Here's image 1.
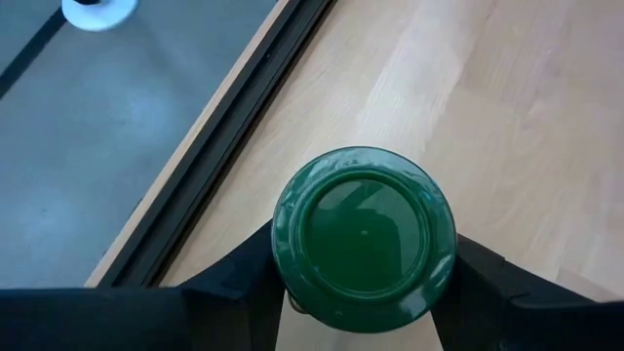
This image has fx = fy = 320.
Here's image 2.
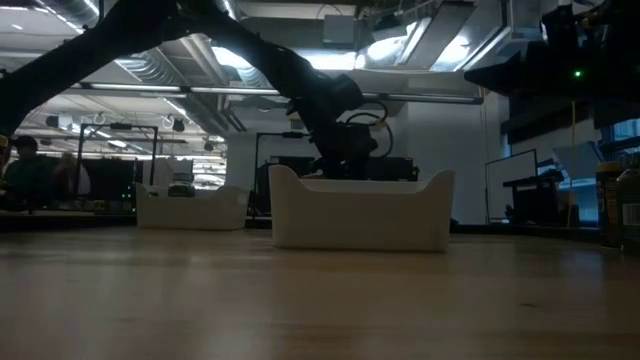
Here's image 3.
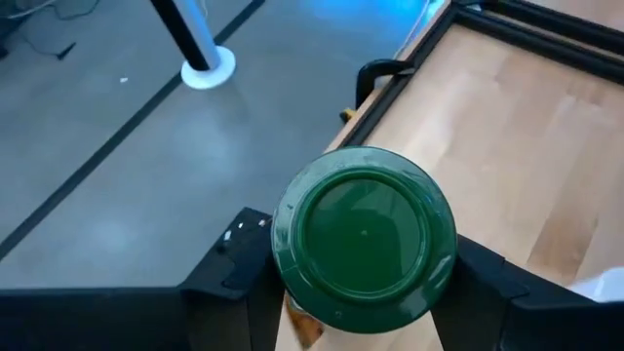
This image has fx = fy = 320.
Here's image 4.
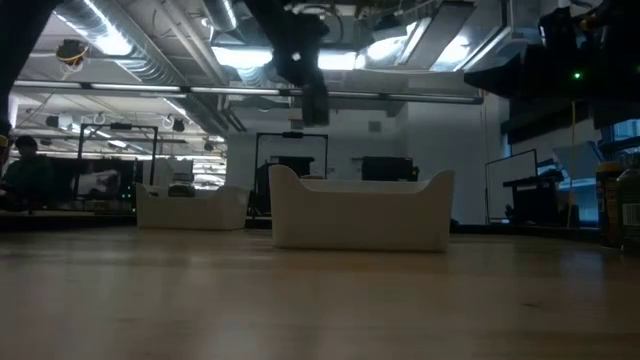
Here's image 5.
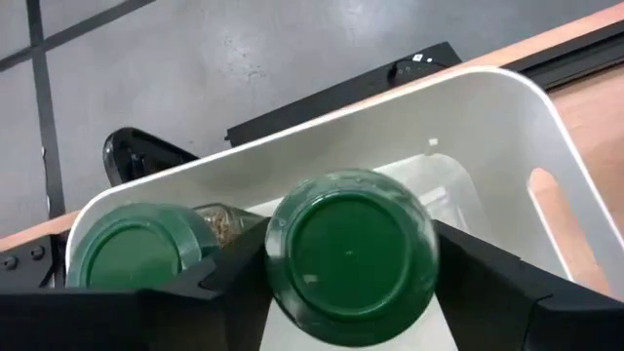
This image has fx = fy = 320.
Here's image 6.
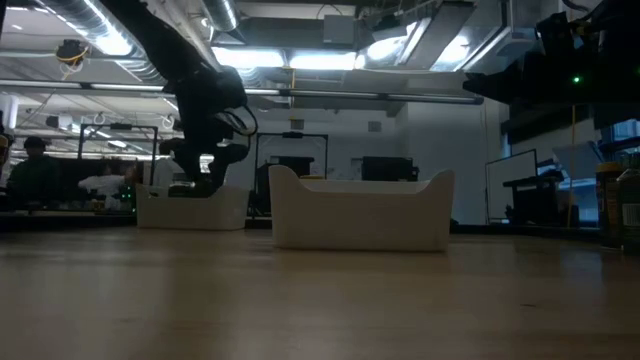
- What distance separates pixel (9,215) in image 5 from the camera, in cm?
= 130.5
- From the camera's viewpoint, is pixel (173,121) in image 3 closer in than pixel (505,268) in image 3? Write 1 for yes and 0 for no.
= 0
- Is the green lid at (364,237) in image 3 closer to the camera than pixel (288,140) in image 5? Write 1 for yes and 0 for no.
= 1
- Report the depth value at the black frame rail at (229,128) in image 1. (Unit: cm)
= 18.1
